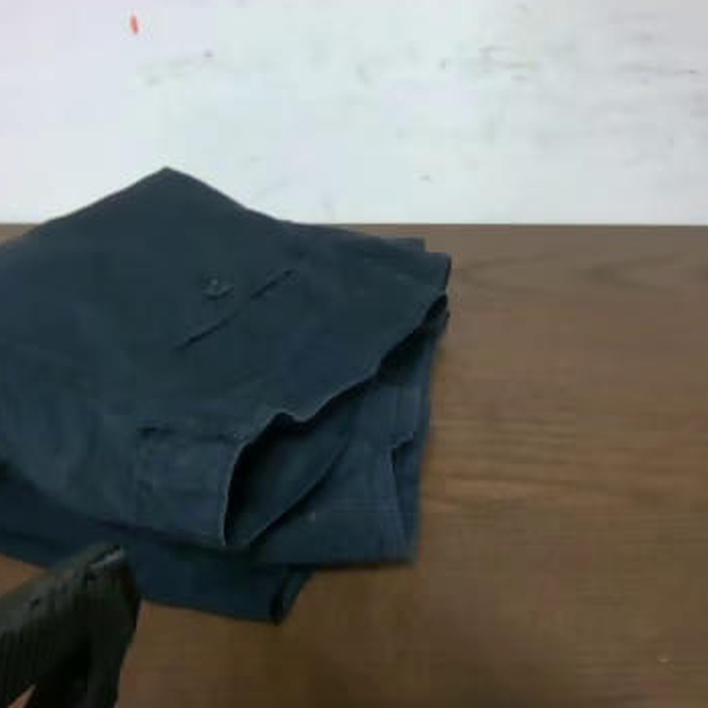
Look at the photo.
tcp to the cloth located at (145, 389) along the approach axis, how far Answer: 16.9 cm
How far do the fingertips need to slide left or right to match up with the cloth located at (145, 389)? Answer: left: 12.8 cm
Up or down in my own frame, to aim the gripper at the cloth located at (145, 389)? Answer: down
